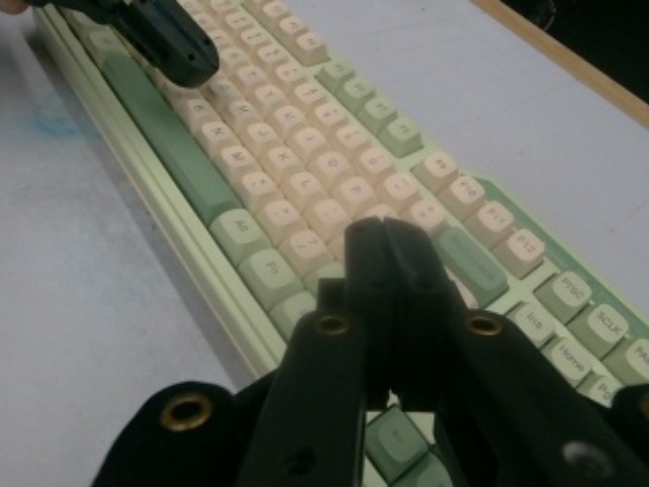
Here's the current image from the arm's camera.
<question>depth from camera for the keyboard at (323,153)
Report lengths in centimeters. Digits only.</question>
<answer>21.8</answer>
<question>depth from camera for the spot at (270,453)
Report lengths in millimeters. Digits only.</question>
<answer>50</answer>
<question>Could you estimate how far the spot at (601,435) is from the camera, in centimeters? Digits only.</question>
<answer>5.0</answer>
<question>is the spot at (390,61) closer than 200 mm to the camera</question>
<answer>nope</answer>
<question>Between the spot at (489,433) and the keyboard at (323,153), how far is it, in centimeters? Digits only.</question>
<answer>17.7</answer>
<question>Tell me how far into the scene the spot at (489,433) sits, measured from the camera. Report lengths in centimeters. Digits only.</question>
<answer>5.7</answer>
